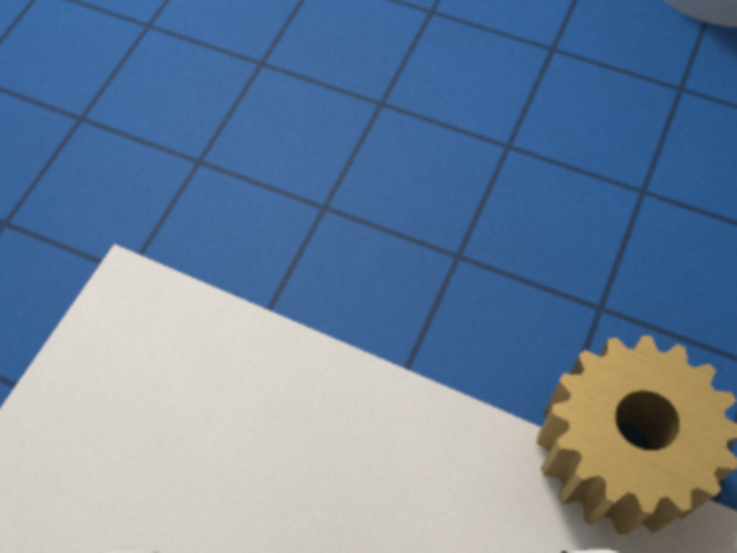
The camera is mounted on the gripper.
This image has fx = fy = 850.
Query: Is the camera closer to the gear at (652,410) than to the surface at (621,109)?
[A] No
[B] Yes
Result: B
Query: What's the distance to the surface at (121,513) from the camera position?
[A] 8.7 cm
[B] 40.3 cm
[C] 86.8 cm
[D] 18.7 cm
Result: D
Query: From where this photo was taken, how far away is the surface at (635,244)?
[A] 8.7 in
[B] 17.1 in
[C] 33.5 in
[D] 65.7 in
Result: A
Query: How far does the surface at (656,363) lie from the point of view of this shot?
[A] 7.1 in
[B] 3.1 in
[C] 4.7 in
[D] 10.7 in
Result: A
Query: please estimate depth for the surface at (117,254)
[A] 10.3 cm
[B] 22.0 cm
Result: B
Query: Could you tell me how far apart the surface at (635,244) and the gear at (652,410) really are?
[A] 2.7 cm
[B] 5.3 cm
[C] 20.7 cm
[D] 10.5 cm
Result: B
